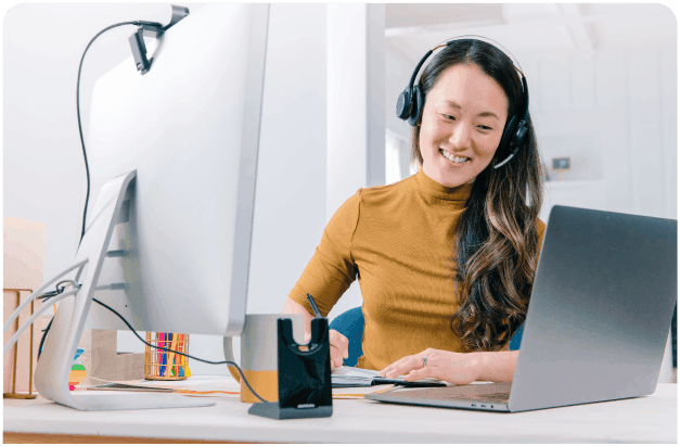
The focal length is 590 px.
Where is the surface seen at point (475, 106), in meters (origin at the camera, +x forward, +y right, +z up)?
(1.28, 0.29, 0.25)

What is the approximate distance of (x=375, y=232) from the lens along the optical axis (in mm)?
1443

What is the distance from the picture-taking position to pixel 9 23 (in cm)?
170

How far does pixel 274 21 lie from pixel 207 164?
6.74 ft

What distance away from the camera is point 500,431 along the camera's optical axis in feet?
1.74

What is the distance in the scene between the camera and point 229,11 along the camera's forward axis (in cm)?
69

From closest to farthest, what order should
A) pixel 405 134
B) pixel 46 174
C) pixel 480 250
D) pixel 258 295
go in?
pixel 480 250 → pixel 46 174 → pixel 258 295 → pixel 405 134

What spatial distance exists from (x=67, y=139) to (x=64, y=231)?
0.28 meters

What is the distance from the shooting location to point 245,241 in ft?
2.11

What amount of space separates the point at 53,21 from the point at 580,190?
428cm

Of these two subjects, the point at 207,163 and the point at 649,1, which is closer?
the point at 207,163

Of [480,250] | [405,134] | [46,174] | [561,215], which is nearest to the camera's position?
[561,215]

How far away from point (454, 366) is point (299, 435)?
0.40 meters

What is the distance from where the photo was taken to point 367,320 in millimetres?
1462

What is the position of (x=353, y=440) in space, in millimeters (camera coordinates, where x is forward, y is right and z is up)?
(527, 12, -193)

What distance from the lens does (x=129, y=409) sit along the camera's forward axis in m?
0.69

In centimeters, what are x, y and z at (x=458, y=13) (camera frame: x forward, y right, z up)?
(386, 77, 136)

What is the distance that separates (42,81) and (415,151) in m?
1.13

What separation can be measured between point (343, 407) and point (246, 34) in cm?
44

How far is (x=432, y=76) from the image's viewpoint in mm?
1390

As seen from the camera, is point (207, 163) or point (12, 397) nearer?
point (207, 163)

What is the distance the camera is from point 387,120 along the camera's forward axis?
453cm

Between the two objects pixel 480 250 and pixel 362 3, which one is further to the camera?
pixel 362 3
